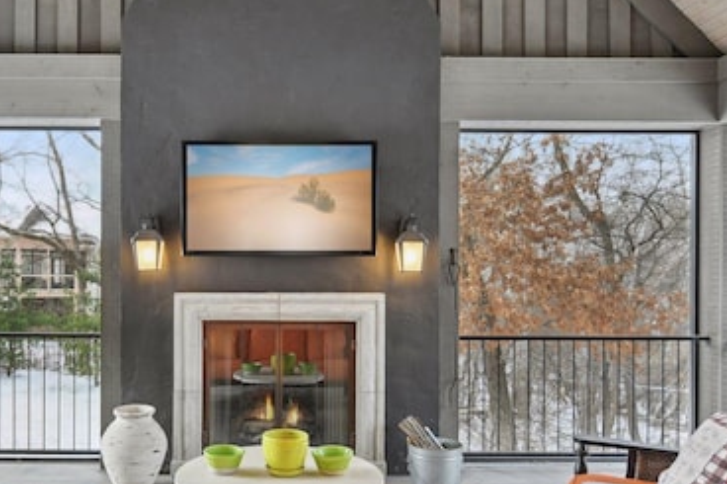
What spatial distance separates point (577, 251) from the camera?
198 inches

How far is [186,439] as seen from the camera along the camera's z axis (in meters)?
4.09

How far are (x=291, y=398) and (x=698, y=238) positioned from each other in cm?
323

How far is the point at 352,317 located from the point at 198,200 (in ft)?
4.26

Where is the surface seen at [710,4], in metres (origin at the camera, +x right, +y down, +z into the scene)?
(2.27, -1.57, 4.74)

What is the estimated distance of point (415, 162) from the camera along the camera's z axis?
4.45m

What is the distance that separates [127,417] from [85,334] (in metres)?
1.01

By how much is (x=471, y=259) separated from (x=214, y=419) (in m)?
2.21

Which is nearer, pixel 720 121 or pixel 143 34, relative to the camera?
pixel 143 34

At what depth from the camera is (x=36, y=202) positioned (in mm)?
4471

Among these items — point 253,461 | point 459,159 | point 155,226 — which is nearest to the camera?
point 253,461

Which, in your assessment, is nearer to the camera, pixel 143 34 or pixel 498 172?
pixel 143 34

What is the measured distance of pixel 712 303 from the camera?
16.4 feet

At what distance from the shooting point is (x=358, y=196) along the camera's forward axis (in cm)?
431

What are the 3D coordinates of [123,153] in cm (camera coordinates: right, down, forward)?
(-163, -60, 414)

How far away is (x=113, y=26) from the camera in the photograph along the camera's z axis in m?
4.37

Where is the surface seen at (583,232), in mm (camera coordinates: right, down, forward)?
(1594, -61, 5037)

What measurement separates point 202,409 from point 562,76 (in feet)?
11.3

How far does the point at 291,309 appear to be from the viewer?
4.24 meters

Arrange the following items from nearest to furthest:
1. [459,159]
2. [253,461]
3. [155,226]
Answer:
[253,461]
[155,226]
[459,159]

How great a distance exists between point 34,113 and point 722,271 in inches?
197

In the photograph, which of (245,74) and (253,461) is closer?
(253,461)

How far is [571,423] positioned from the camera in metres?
5.08
